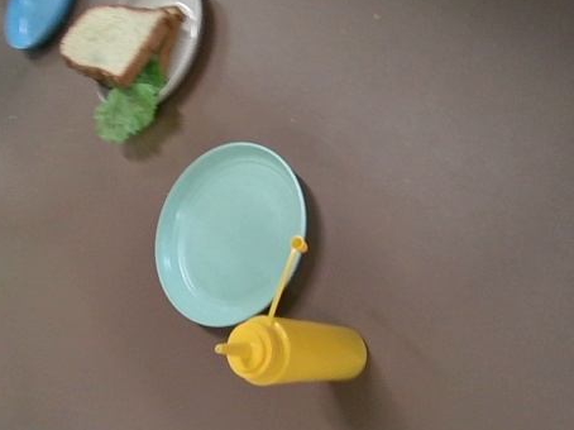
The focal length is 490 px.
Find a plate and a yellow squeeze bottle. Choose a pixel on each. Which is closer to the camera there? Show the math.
Plate: at (234, 210), depth ≈ 53.6 cm
Yellow squeeze bottle: at (271, 349), depth ≈ 31.7 cm
Depths: 31.7 < 53.6
Closer to the camera: yellow squeeze bottle
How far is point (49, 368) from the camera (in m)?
0.707
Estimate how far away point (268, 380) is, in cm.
32.6
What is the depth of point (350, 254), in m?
0.451
